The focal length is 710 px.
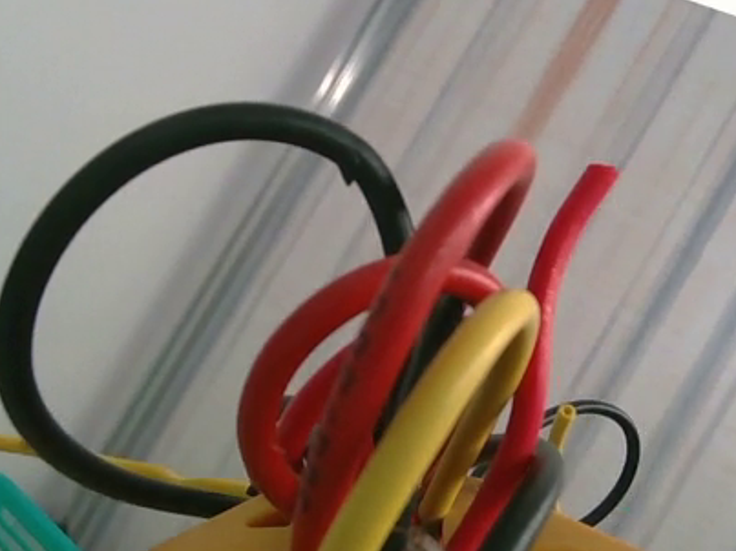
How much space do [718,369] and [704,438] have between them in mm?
72

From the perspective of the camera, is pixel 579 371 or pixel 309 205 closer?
pixel 579 371

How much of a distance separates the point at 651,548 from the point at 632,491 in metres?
0.056

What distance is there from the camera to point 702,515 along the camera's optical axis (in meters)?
0.703

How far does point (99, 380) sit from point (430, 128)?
0.541 meters

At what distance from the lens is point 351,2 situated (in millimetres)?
949

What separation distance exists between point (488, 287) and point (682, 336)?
2.462ft

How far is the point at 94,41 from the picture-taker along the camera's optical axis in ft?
2.244

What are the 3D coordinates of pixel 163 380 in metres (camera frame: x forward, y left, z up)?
(0.919, 0.262, -0.134)

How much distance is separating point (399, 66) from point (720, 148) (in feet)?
1.306

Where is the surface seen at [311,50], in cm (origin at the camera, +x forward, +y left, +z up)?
(94.9, 7.6, 30.3)

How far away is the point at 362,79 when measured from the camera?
93.0 cm

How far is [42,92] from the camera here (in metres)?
0.665

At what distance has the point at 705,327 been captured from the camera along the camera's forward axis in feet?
2.414

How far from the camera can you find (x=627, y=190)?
31.08 inches

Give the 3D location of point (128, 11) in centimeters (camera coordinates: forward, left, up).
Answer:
(69.8, 23.7, 26.2)

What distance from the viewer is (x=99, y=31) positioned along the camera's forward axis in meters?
0.683

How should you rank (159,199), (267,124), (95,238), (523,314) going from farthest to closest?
1. (159,199)
2. (95,238)
3. (267,124)
4. (523,314)

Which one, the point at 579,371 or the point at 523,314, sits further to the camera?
the point at 579,371

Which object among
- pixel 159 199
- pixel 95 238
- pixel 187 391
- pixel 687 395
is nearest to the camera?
pixel 687 395

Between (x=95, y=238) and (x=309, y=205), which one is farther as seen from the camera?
(x=309, y=205)

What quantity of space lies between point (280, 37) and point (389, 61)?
0.144 metres

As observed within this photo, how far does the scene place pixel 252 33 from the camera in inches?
33.63
